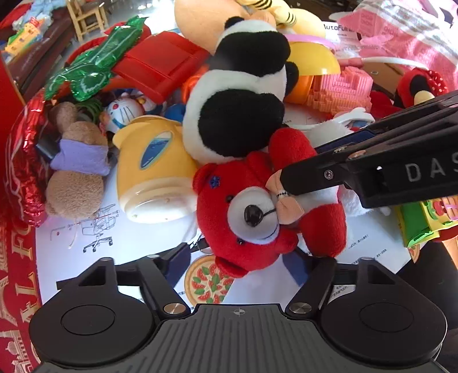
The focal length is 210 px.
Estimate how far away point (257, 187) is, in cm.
12.0
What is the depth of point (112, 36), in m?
0.15
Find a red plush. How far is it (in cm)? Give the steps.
Pixel: (220, 187)
Edge pixels: (223, 163), (261, 268)
Size in pixels = sqrt((261 - 223)**2 + (268 - 163)**2) = 112 px
True size ~ 7.1 cm
Distance = focal length * true size / size in pixels = 210 * 7.1 / 112 = 13.3 cm
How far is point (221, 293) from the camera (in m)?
0.15
